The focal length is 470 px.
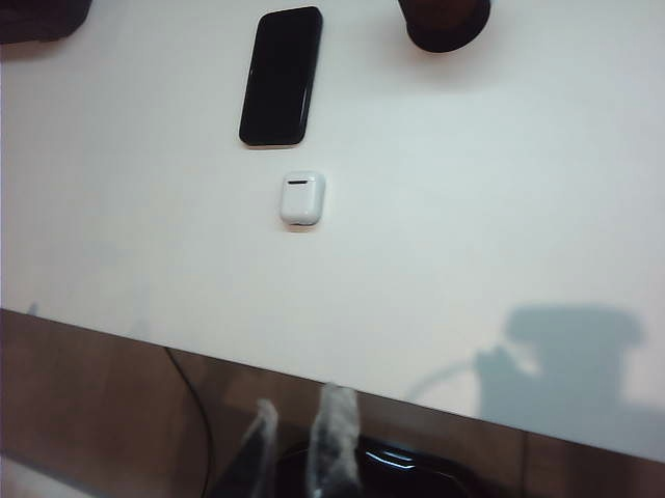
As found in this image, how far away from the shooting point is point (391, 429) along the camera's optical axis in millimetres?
1116

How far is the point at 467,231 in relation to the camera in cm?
42.1

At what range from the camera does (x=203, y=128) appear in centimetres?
57.5

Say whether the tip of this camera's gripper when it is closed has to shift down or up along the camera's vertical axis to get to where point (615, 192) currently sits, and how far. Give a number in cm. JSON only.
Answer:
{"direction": "up", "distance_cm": 8.2}

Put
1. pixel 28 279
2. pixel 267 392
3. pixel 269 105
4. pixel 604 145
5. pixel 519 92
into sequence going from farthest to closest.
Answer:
1. pixel 267 392
2. pixel 28 279
3. pixel 269 105
4. pixel 519 92
5. pixel 604 145

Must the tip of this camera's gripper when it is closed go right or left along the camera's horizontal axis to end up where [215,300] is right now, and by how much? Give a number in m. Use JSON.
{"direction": "left", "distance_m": 0.122}

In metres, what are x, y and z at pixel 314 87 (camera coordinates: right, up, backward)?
(-0.027, 0.178, -0.527)

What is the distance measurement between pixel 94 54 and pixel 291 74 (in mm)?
360

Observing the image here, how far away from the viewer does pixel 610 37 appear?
0.416m

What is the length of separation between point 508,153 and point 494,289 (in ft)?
0.411

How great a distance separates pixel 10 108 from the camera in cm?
74.2

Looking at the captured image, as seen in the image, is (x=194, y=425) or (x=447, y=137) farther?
(x=194, y=425)

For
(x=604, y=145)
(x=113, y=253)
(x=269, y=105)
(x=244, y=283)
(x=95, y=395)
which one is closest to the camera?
(x=604, y=145)

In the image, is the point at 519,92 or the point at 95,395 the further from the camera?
the point at 95,395

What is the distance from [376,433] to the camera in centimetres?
112.2

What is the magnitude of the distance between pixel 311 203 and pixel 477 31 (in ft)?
0.767

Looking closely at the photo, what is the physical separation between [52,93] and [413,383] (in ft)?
2.213

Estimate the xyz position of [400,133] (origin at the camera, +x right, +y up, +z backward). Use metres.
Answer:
(0.062, 0.114, -0.471)

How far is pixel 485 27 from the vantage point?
1.526 ft

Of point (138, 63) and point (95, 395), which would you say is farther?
point (95, 395)

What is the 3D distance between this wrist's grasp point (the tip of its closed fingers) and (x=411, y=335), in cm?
33.1

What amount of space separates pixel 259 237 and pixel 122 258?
190 millimetres

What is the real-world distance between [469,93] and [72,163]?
530 mm

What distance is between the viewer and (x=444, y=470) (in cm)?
104.4

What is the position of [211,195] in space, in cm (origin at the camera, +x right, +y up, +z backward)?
(-14.6, 6.0, -54.4)

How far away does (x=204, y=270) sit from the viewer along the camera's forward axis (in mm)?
520

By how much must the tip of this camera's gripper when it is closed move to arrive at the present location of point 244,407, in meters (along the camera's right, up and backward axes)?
(-0.246, -0.398, -1.193)
